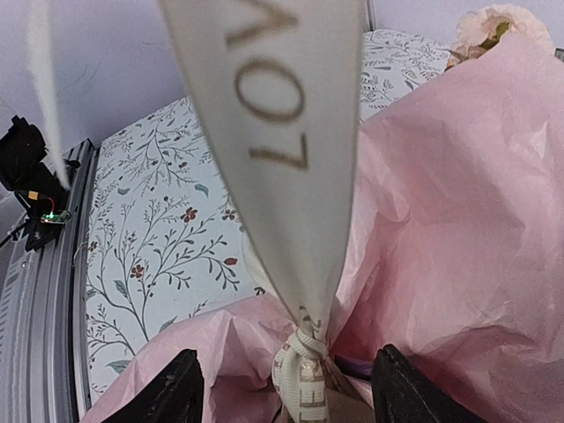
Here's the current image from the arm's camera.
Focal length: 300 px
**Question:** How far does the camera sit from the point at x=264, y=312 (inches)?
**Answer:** Roughly 4.9 in from the viewpoint.

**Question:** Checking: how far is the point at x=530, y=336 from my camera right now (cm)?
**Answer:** That's 6.4 cm.

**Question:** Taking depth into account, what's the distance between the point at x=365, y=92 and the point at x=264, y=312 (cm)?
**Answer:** That's roughly 35.8 cm.

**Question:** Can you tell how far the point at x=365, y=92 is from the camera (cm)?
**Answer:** Depth: 38.9 cm.

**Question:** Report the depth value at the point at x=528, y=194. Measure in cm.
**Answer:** Roughly 7.5 cm.

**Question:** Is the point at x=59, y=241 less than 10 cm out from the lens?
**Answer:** No

